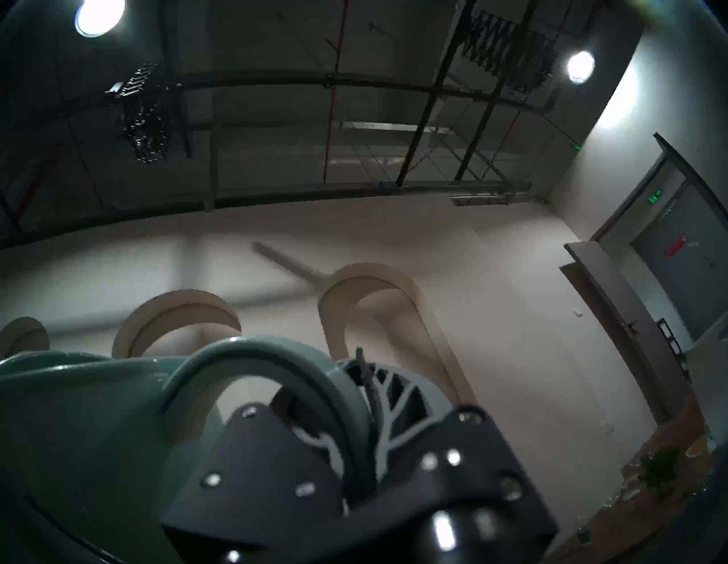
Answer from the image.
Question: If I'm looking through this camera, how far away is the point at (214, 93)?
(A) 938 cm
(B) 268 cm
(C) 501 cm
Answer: (B) 268 cm

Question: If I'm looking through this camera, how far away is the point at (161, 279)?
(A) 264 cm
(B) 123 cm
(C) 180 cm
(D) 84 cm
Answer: (C) 180 cm

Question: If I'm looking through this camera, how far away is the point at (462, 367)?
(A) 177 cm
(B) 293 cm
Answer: (A) 177 cm

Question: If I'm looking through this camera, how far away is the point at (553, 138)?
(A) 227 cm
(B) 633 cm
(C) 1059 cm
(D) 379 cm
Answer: (D) 379 cm

